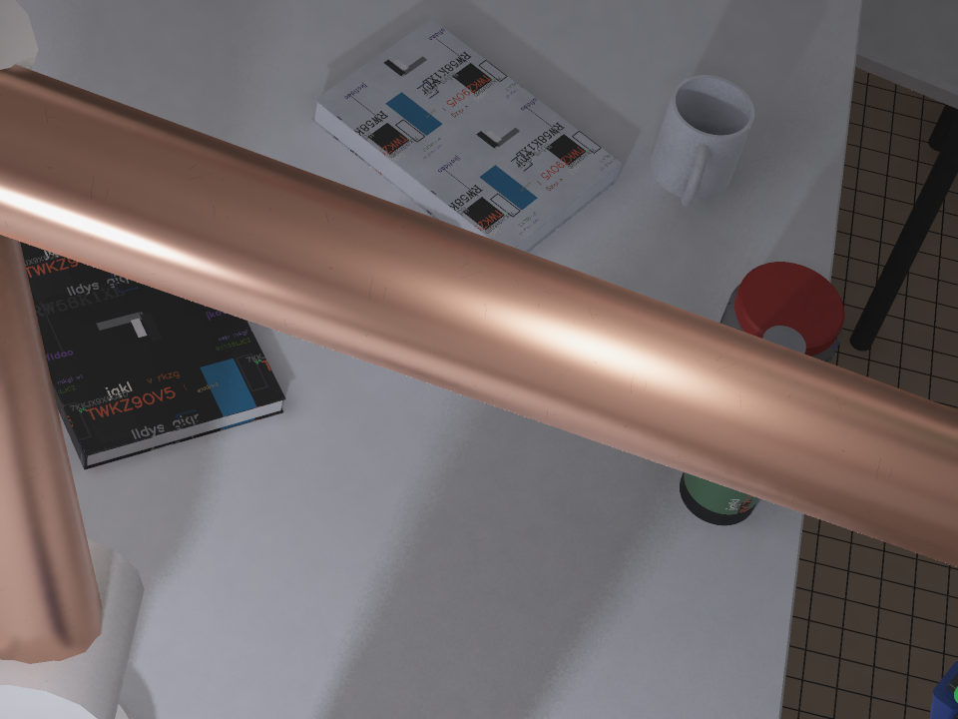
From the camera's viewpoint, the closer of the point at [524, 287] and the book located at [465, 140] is the point at [524, 287].
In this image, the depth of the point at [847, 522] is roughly 110 centimetres.
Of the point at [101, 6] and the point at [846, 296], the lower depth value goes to the point at [101, 6].
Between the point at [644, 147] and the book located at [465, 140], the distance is 16 centimetres.
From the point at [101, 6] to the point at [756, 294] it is 60 centimetres.
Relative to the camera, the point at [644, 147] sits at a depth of 190 centimetres.
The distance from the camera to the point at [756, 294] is 169 centimetres.
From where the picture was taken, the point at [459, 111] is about 186 centimetres away.
